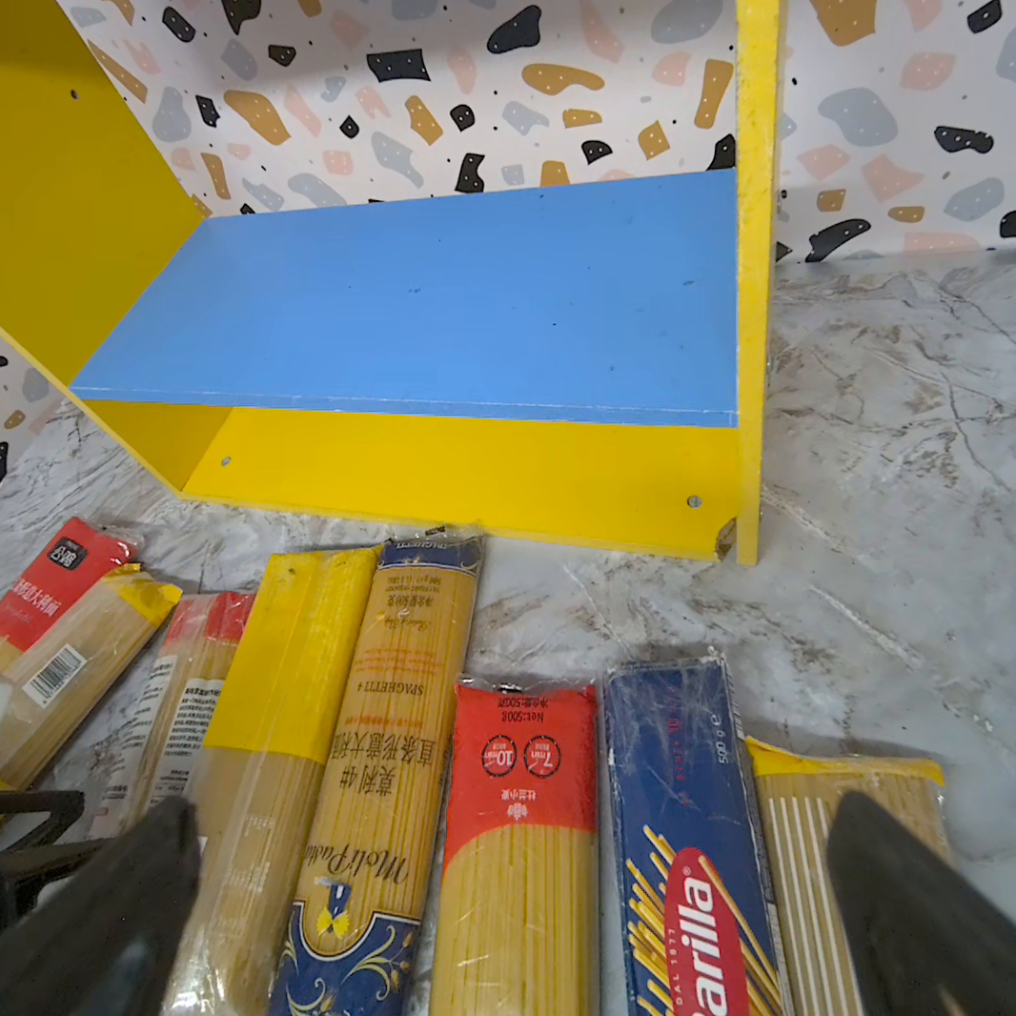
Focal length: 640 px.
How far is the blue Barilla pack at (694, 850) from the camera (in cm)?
29.8
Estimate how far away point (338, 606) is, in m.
0.46
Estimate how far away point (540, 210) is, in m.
0.46
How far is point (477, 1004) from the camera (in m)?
0.30
